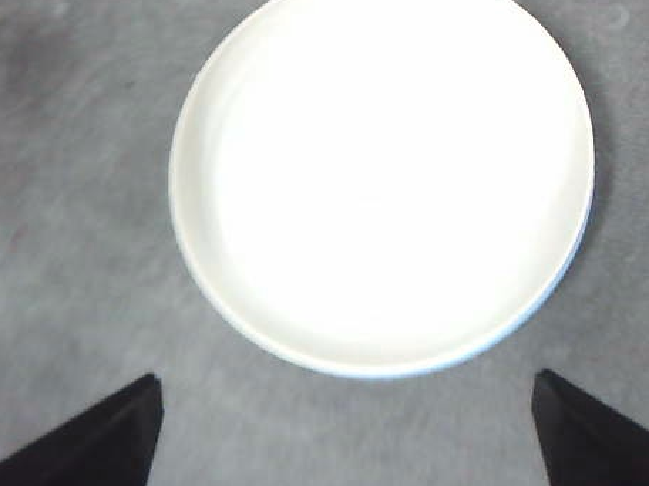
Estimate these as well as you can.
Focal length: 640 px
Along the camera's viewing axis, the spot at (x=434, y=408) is 30.3 centimeters out.
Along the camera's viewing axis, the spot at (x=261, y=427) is 32.0 centimeters out.
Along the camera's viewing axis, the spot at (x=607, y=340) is 29.1 centimeters out.
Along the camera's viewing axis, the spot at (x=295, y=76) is 35.2 centimeters out.
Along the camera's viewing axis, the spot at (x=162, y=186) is 36.6 centimeters out.
